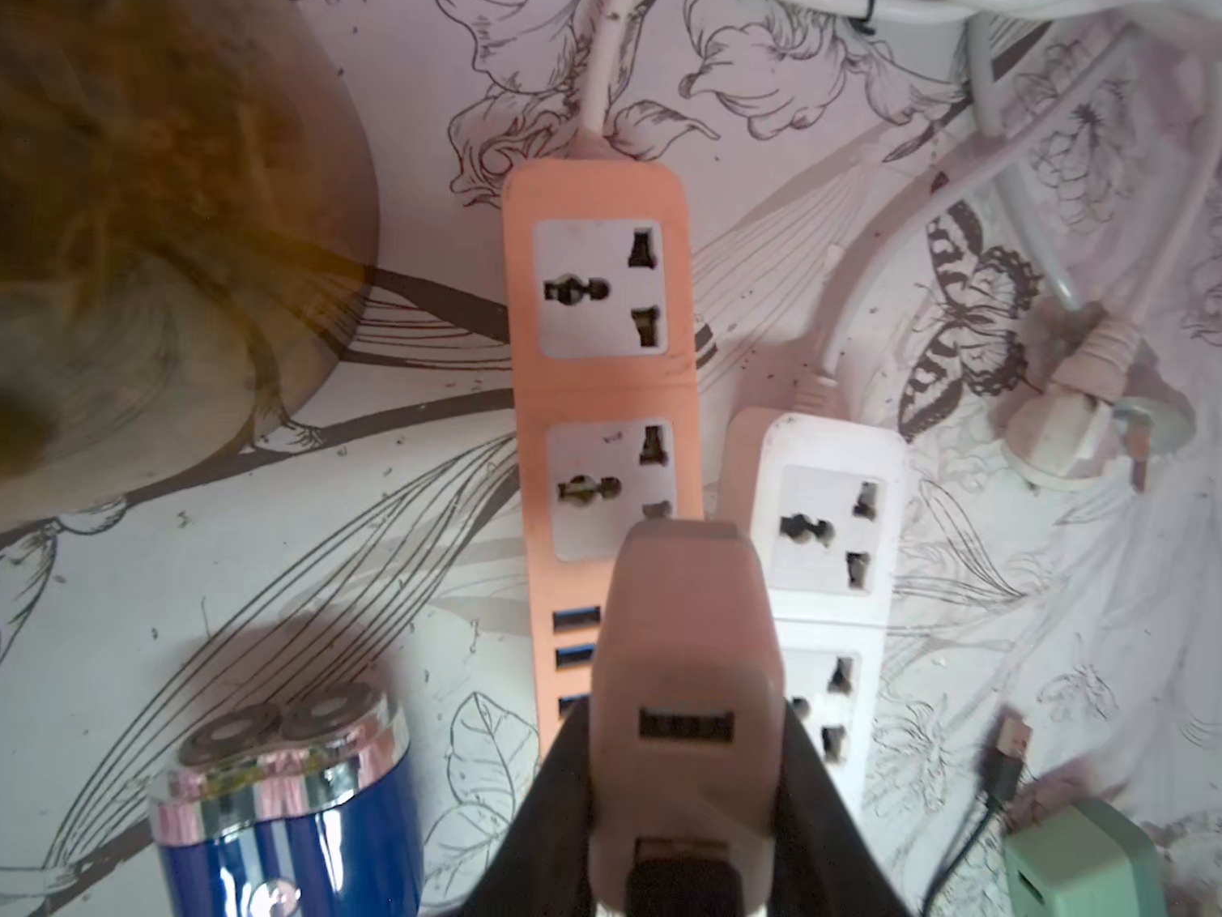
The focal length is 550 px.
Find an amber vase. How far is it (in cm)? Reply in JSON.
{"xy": [108, 223], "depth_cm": 8.0}
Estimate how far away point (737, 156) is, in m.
0.18
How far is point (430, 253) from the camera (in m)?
0.16
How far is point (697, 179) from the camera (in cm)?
17.6
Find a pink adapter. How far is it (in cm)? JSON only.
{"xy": [683, 619], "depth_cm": 7.7}
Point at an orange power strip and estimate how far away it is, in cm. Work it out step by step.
Location: (601, 348)
Edges: (518, 457), (700, 446)
Size in pixels = √((700 - 518)² + (457 - 446)²) = 182 px
True size ≈ 4.8 cm
Depth = focal length · true size / size in pixels = 550 · 4.8 / 182 = 14.5 cm
